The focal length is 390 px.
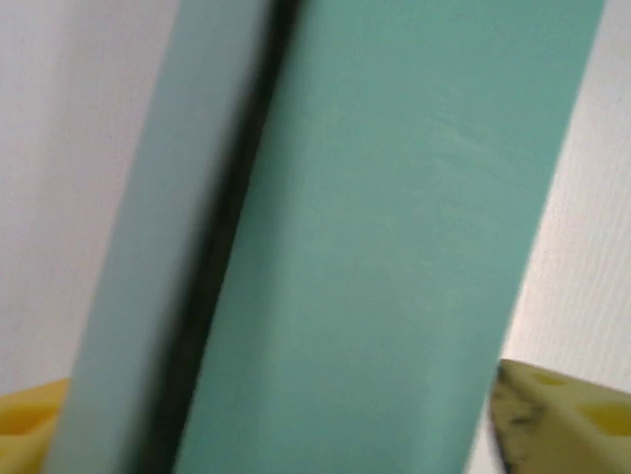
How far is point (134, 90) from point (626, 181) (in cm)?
19.8

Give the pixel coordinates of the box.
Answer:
[395, 248]

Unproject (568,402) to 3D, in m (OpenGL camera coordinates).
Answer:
(0.045, -0.030, -0.069)

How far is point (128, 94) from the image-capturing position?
14.6cm

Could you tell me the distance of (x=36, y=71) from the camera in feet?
0.470

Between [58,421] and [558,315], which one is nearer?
[58,421]

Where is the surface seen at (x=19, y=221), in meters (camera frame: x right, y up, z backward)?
(-0.115, 0.006, -0.148)

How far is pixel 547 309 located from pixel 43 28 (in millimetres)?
225

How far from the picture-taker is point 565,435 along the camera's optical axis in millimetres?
63

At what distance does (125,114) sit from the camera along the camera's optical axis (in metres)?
0.146

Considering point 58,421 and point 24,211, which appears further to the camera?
point 24,211

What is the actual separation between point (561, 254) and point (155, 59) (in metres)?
0.178

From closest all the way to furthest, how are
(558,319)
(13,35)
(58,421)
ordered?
(58,421), (13,35), (558,319)

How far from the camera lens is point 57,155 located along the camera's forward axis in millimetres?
147

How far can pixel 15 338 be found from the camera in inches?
6.02

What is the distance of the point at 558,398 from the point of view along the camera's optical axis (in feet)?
0.231

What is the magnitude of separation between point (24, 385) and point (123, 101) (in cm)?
12.1

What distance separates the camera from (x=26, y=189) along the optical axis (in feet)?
0.483
